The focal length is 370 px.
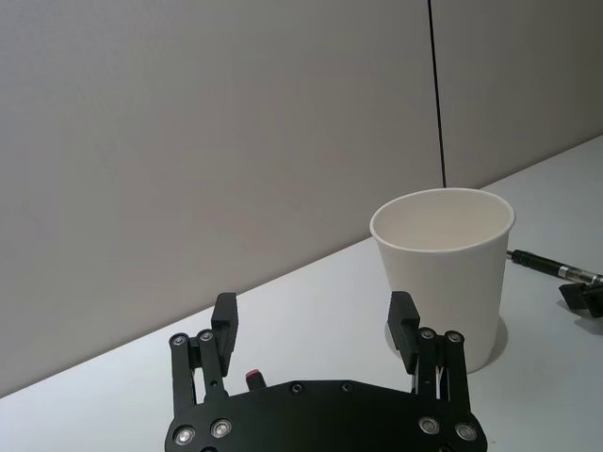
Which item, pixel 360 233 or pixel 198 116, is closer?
pixel 198 116

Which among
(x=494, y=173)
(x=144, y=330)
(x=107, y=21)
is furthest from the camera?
(x=494, y=173)

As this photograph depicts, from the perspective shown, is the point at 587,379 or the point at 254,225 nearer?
the point at 587,379

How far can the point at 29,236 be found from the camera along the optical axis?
32.7 centimetres

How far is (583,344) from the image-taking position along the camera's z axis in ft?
0.852

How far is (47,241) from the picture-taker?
0.333 meters

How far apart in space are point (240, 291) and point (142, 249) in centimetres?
12.0

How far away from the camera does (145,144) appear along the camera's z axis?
0.340m

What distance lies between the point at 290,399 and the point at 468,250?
14.3 cm

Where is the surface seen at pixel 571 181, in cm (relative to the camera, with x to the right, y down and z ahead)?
(35.2, -6.0, 47.7)

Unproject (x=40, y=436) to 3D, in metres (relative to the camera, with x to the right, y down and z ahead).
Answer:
(-0.218, 0.176, 0.309)

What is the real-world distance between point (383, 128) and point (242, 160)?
0.173 m

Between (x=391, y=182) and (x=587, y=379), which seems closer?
(x=587, y=379)

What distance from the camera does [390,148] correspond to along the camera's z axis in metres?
0.448

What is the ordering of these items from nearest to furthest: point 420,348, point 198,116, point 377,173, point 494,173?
point 420,348 < point 198,116 < point 377,173 < point 494,173

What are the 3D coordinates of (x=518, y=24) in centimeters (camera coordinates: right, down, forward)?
(27.2, -25.5, 45.8)

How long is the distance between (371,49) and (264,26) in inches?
4.76

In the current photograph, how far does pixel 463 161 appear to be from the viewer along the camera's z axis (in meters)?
0.500

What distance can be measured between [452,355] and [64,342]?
0.381 metres

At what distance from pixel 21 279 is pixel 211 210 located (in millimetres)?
182

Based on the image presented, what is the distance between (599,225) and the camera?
38.0cm

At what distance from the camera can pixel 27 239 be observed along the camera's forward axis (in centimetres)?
32.7

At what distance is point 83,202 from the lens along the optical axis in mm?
335
